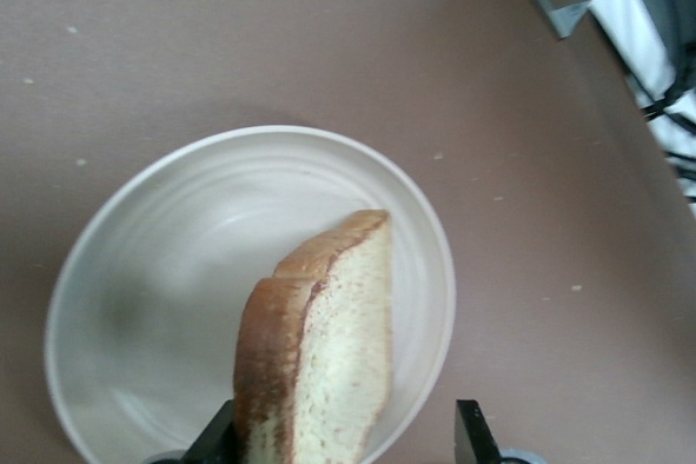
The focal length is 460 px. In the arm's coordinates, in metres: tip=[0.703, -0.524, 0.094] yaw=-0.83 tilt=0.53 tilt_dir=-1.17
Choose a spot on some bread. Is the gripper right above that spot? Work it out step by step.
Bread: pixel (312, 376)
Going straight down, the gripper lands at: (340, 403)
Offset right in the image ≈ -0.014 m
Offset up in the image ≈ 0.023 m
Image right, in the arm's axes = (cos(yaw), sin(yaw)) = (cos(-0.83), sin(-0.83)) = (0.675, -0.738)
Image up, in the arm's axes = (-sin(yaw), cos(yaw)) = (0.738, 0.675)
Move = offset right * image right + offset up * image up = -0.014 * (0.675, -0.738) + 0.023 * (0.738, 0.675) = (0.008, 0.026) m
Goal = tip + move = (0.703, -0.524) + (0.008, 0.026) = (0.711, -0.498) m
Distance to move = sqrt(0.008^2 + 0.026^2) = 0.027 m
Lined up (within 0.02 m)? 0.027 >= 0.02, so no
